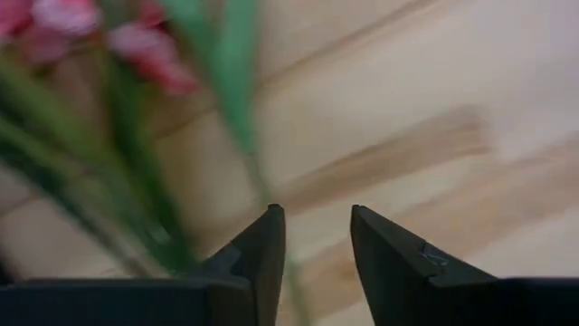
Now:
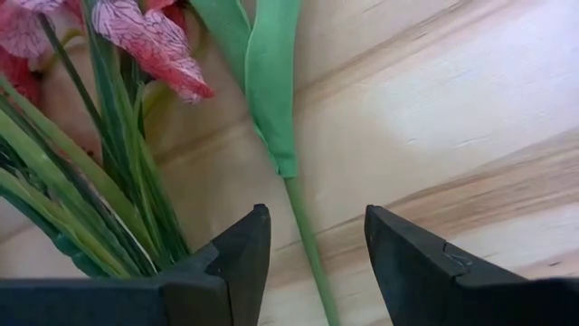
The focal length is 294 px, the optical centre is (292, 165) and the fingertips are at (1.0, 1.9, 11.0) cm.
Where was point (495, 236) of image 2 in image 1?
[408, 181]
